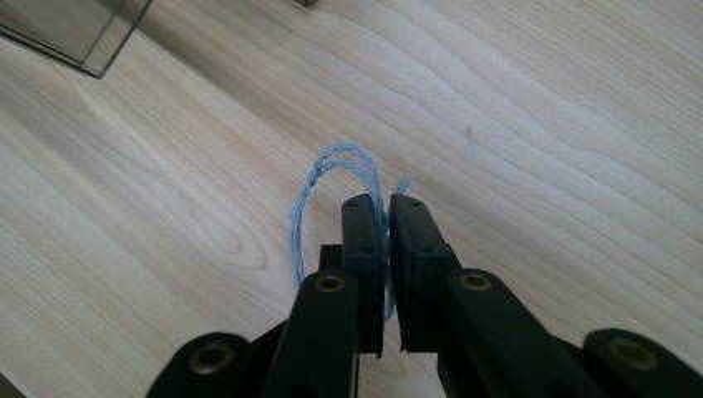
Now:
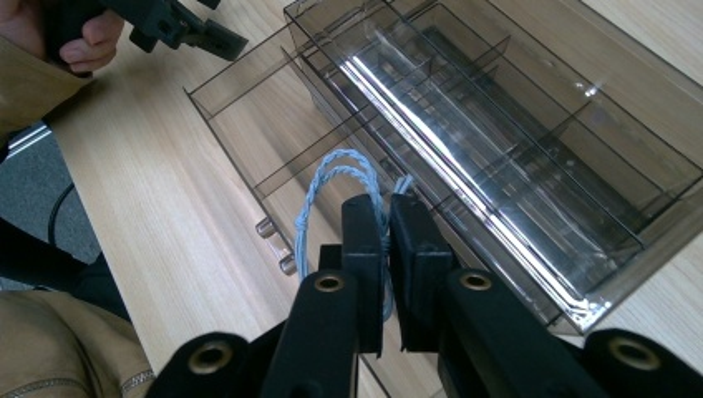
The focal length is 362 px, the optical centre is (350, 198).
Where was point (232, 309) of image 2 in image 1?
out of view
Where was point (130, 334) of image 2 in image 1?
out of view
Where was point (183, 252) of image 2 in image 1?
out of view
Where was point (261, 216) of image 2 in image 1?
out of view
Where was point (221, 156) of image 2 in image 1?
out of view
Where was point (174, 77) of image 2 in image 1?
out of view
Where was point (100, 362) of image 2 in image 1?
out of view
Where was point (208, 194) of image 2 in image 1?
out of view
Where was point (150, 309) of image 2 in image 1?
out of view
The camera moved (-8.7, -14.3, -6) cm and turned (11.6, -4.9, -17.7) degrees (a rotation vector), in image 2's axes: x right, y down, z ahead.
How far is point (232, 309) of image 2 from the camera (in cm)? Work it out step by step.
Same point in image 1: out of view, so can't triangulate
Depth ≈ 27.0 cm
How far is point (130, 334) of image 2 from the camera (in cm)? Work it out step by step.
Same point in image 1: out of view, so can't triangulate
Depth ≈ 30.8 cm
